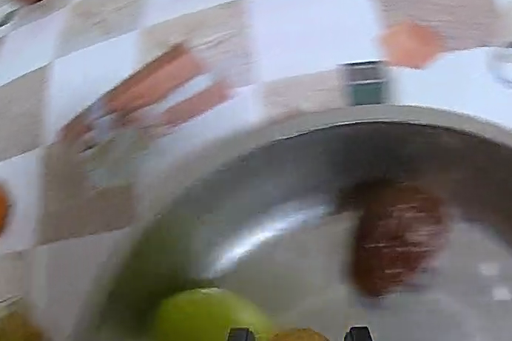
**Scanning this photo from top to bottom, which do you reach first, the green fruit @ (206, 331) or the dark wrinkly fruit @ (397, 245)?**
The dark wrinkly fruit.

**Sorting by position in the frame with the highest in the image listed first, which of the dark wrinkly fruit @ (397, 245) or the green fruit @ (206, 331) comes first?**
The dark wrinkly fruit.

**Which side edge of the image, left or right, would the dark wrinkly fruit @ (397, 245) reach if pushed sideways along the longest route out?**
Left.

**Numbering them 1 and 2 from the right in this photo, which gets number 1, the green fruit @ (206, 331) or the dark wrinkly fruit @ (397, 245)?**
The dark wrinkly fruit.

